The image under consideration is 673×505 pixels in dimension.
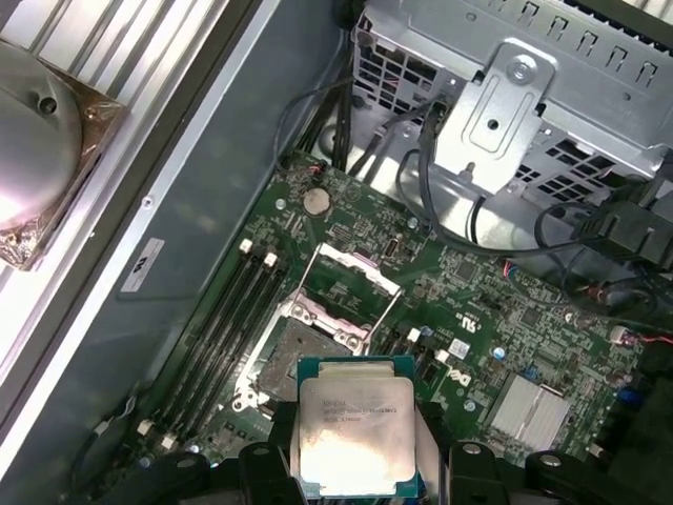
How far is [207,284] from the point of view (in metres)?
0.31

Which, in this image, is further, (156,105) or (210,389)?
(156,105)

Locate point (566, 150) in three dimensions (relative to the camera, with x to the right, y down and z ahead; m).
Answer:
(0.143, -0.065, 0.254)

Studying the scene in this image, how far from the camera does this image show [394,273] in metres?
0.31

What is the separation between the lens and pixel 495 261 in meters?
0.31

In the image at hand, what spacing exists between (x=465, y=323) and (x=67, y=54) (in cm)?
39.9

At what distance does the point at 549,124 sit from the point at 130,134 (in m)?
0.32

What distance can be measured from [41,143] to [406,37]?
26.7 cm

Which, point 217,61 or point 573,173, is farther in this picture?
point 573,173

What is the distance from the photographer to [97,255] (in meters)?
0.17

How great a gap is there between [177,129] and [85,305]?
7.9 cm

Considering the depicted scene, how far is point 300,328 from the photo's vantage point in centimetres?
30.6

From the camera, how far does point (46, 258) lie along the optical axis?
34.2cm

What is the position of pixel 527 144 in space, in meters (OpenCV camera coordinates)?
(0.109, -0.064, 0.235)

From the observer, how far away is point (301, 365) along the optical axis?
0.16 m

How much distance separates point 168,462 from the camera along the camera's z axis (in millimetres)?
104

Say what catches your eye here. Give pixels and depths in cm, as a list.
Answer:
- perforated metal drive cage (526, 95): 23.6 cm
- cpu cover (331, 321): 29.9 cm
- bright square heatsink (531, 410): 29.3 cm
- green motherboard (473, 305): 30.9 cm

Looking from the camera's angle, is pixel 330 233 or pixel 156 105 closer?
pixel 330 233
